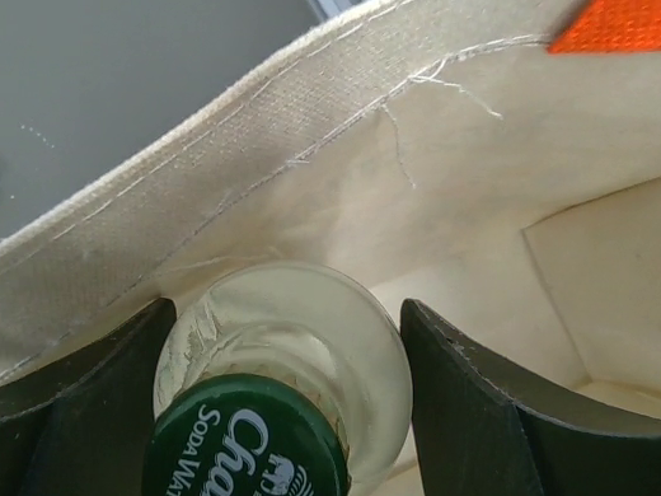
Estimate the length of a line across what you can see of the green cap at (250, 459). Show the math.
Physical span ≈ 3.4 cm
Edge pixels: (145, 459), (343, 459)
Span in the image = 343 - 145 = 198 px
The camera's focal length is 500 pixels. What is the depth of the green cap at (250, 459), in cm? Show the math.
Distance from the camera = focal length * physical span / span in the image = 500 * 3.4 / 198 = 8.6 cm
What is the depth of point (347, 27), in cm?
7.8
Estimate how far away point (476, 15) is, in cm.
8.8
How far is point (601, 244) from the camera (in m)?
0.228
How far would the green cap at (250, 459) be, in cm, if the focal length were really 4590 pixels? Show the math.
Distance from the camera = focal length * physical span / span in the image = 4590 * 3.4 / 198 = 78.8 cm
